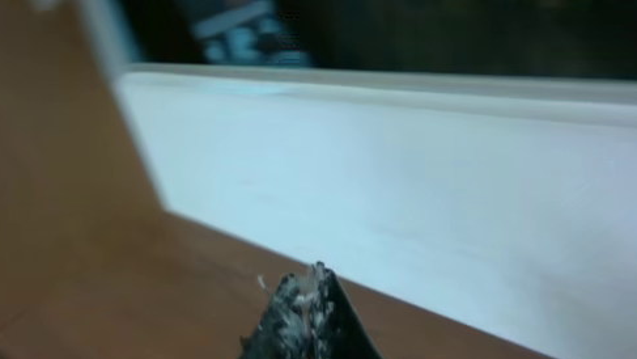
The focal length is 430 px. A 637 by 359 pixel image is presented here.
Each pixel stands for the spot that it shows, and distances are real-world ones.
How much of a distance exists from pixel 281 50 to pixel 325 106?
0.232 meters

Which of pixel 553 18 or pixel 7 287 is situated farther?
pixel 7 287

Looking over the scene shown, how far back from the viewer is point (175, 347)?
711 mm

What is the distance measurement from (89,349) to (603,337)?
777 mm

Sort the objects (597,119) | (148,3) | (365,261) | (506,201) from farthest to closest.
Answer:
(148,3)
(365,261)
(506,201)
(597,119)

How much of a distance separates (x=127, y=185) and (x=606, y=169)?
2.970 ft

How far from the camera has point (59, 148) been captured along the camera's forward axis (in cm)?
83.1

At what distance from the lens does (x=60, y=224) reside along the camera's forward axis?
0.861 metres

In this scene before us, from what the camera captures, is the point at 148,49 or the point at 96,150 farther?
the point at 148,49

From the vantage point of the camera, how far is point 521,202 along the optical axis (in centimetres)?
49.9

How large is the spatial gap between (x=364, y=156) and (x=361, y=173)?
1.18 inches

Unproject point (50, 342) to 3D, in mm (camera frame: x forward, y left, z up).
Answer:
(762, 494, -300)

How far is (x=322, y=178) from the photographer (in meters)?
0.676

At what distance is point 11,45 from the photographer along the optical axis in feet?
2.399

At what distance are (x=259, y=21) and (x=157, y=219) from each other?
0.563 m

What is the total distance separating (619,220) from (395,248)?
29.2 centimetres

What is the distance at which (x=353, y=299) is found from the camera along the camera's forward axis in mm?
739

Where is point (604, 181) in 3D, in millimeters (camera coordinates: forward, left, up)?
(435, -284, -1)

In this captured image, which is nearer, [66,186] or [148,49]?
[66,186]

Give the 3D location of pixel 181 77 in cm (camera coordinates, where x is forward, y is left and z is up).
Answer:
(76.3, 25.4, 18.7)

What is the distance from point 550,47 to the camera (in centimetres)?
54.5

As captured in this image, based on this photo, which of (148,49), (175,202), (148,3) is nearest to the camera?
(148,3)

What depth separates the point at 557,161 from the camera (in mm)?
452
